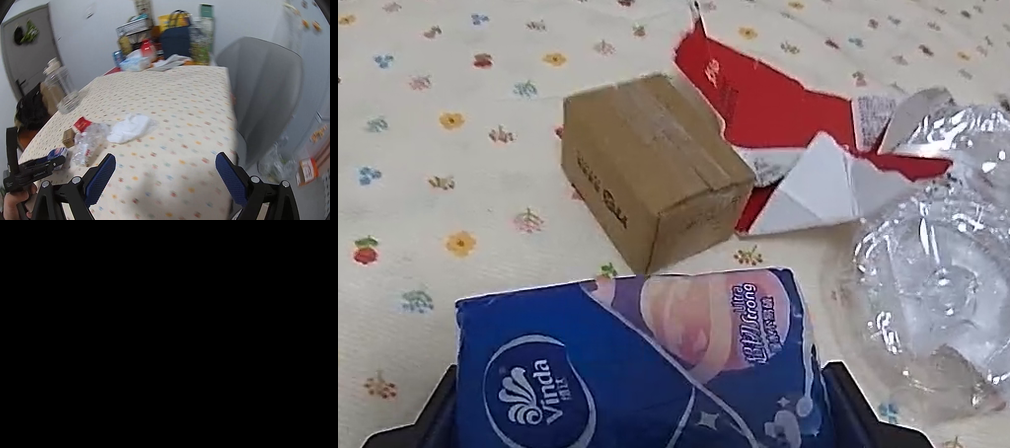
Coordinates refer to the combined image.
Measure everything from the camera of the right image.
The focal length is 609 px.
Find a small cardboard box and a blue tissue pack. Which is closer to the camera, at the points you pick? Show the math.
Small cardboard box: at (653, 171), depth ≈ 14.5 cm
Blue tissue pack: at (633, 406), depth ≈ 9.6 cm
Compare the depths: 9.6 < 14.5
Closer to the camera: blue tissue pack
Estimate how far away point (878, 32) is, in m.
0.263
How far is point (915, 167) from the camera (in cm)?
15.4
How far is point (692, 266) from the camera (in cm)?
16.2
